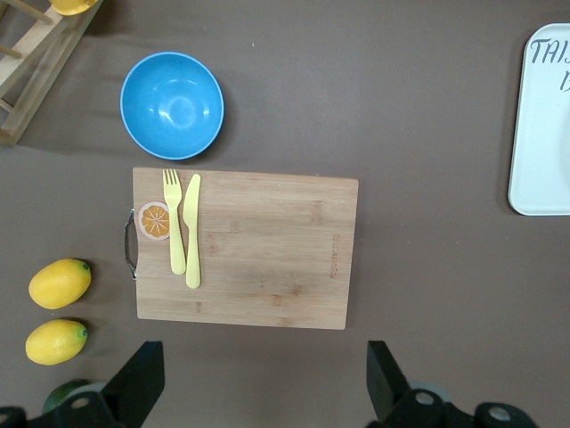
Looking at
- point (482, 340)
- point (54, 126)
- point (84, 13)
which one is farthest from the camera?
point (482, 340)

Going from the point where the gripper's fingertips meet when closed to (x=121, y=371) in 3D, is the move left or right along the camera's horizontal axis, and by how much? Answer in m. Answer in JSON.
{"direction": "left", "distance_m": 0.049}

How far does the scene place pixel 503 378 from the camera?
56.6 cm

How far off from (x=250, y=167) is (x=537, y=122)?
419 millimetres

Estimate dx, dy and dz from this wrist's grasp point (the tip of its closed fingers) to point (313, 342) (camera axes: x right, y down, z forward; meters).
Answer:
(0.051, 0.139, 0.390)

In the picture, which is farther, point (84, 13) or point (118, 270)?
point (118, 270)

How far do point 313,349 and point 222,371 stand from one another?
0.15 metres

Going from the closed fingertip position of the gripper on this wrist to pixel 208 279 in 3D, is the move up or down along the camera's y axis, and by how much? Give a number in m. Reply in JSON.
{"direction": "down", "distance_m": 0.032}

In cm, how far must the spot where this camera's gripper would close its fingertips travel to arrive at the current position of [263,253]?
35.6

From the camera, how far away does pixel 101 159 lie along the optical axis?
1.654 ft

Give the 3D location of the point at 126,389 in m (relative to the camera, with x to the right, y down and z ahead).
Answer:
(-0.055, 0.058, 0.116)

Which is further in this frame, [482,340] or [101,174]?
[482,340]

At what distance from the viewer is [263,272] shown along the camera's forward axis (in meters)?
0.52

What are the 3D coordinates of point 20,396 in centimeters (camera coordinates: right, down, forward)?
(-44.4, 29.7, 57.1)

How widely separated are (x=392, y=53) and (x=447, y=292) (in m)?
0.37

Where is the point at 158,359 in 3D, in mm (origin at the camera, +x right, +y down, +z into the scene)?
(-55, 60, 146)

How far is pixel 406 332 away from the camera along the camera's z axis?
1.809 feet

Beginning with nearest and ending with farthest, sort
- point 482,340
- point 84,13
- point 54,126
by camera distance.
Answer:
1. point 84,13
2. point 54,126
3. point 482,340

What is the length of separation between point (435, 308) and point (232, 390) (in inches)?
14.00

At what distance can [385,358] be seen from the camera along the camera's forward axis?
131 mm

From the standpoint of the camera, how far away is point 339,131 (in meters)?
0.50

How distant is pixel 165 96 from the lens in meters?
0.48

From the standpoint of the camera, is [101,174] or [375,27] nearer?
[375,27]

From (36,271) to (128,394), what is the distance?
1.757ft

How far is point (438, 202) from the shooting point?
0.52 m

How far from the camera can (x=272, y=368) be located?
1.846ft

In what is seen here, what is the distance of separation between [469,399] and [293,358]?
12.01 inches
